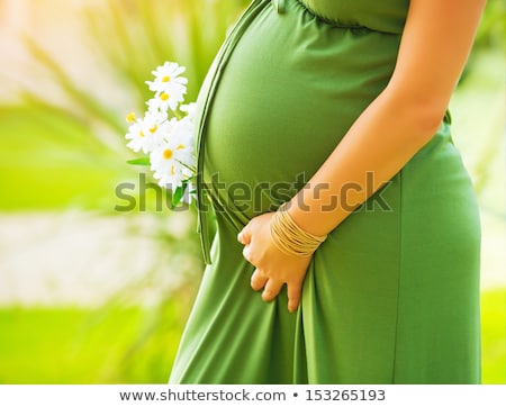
**Question:** Find the distance between the bouquet of white flowers at pixel (x=166, y=133) and the camera. [m] Number only.
**Answer:** 1.82

**Question:** Actual length of the gold bracelet at pixel (x=292, y=235), please. [m] Number only.
**Answer:** 0.07

